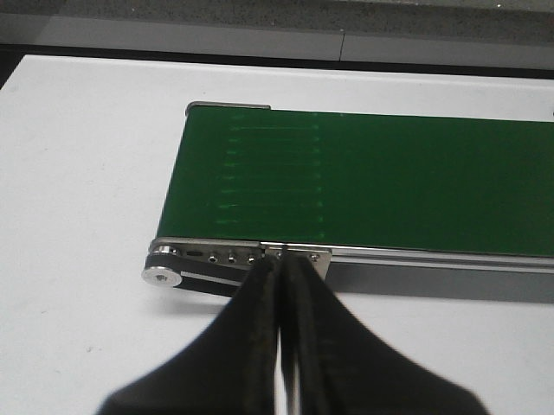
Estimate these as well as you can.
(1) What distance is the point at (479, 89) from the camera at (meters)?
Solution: Approximately 0.550 meters
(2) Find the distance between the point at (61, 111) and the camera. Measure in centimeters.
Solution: Approximately 49.0 centimeters
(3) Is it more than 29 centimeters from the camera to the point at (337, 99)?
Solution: Yep
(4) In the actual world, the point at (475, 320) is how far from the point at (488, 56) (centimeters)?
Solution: Approximately 36.2 centimeters
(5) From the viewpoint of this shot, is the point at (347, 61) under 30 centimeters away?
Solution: Nope
